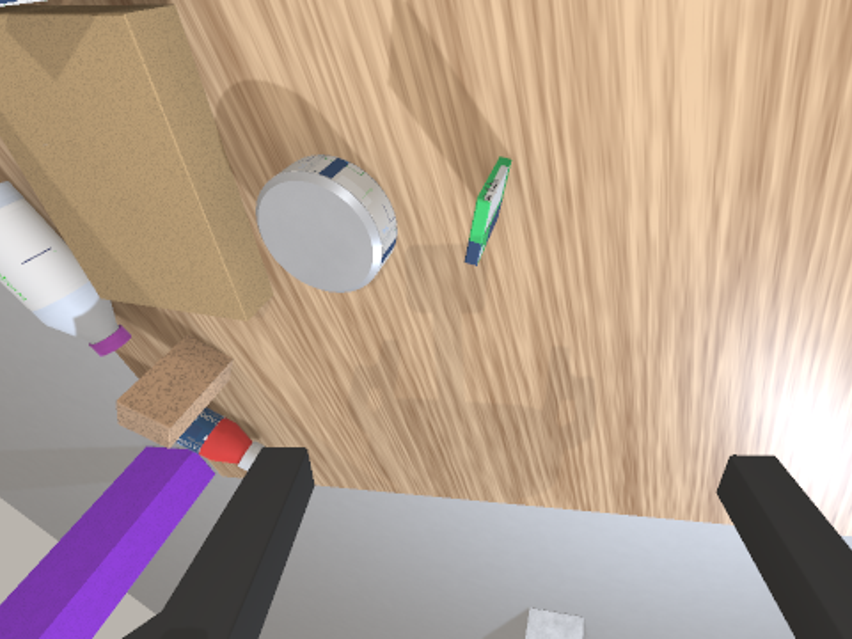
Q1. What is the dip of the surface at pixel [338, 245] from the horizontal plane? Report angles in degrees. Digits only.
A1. 0

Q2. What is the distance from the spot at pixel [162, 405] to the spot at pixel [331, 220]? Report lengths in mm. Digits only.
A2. 245

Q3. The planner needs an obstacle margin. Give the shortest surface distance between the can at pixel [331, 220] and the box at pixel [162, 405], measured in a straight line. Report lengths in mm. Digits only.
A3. 175

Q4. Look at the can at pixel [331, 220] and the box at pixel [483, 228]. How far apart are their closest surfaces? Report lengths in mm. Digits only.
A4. 60

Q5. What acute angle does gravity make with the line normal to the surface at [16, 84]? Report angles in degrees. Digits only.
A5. 0

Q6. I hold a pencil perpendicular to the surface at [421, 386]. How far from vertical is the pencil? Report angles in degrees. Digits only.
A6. 0

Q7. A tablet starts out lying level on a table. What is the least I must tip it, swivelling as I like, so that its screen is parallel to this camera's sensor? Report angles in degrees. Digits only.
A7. 43

